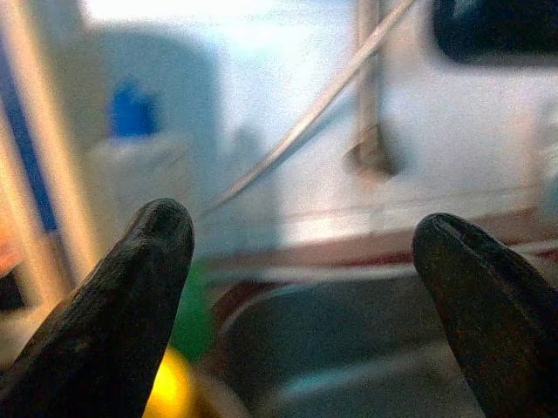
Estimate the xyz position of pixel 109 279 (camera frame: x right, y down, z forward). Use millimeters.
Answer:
(-32, 13, 66)

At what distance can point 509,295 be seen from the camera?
0.213ft

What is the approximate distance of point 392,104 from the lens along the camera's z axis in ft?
1.500

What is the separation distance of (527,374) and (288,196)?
0.409 m

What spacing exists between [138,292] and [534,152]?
0.608 m

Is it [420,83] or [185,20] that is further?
[420,83]

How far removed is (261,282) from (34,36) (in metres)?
0.299

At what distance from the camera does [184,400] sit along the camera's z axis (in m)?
0.188

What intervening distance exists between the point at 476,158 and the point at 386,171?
0.202 metres

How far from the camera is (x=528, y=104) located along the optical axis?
506mm

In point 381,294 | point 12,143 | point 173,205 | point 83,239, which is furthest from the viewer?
point 381,294

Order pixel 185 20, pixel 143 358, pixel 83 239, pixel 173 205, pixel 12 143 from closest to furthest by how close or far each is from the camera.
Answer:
pixel 143 358
pixel 173 205
pixel 12 143
pixel 83 239
pixel 185 20

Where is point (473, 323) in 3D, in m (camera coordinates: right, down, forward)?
(0.041, 0.025, 0.076)

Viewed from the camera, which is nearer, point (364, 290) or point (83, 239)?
point (83, 239)

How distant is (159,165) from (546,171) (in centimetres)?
47.5

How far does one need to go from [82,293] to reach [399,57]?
464 mm

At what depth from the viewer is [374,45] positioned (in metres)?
0.426

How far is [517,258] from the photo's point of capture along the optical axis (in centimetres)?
7.2

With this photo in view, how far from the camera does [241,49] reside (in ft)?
1.315

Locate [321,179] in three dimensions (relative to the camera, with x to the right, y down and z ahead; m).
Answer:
(0.050, -0.038, 0.470)

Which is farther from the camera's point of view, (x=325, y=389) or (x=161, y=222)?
(x=325, y=389)

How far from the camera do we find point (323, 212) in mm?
486

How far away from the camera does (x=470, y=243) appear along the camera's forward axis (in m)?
0.080
